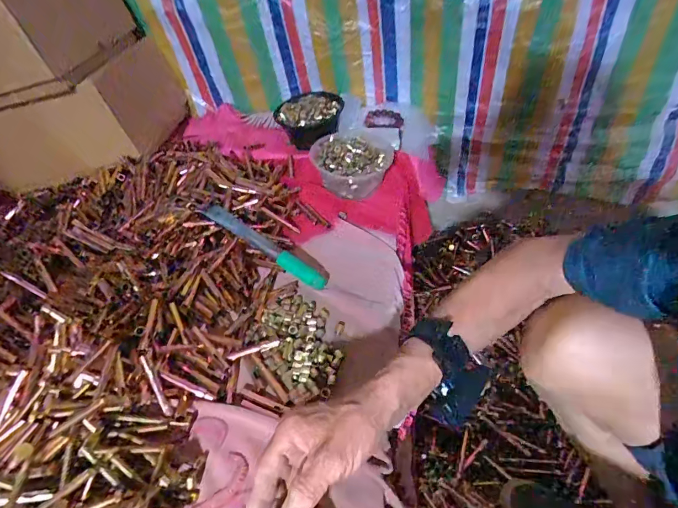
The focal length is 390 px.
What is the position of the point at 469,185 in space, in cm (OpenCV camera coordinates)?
(39.4, -20.7, 118.9)

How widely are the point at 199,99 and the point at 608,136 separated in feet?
3.627

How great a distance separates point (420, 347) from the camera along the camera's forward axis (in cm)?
36.9

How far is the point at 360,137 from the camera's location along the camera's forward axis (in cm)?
87.1

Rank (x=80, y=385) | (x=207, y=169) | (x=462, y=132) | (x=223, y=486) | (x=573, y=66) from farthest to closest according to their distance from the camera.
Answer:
(x=462, y=132) > (x=573, y=66) > (x=207, y=169) > (x=80, y=385) > (x=223, y=486)

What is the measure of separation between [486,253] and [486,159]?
264mm

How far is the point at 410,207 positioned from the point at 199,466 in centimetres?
94.6

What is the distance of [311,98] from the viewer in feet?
3.165

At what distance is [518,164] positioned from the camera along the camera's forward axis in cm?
113.2

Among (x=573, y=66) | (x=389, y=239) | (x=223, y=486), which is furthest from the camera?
(x=573, y=66)

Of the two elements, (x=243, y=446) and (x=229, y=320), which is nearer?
(x=243, y=446)

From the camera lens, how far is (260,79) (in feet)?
3.241

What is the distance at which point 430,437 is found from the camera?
2.494 ft

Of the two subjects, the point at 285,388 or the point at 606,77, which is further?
the point at 606,77

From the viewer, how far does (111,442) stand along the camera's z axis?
18.24 inches

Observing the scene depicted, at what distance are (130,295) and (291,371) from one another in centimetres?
27.5

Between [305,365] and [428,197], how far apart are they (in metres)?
0.804

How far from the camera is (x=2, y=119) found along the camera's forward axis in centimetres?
81.1

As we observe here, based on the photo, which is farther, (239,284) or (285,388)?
(239,284)

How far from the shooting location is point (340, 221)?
72.8cm

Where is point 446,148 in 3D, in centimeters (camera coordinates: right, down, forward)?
(29.0, -28.4, 105.8)

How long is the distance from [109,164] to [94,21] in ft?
1.180

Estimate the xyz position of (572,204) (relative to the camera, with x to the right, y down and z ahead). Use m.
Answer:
(0.692, -0.147, 1.169)
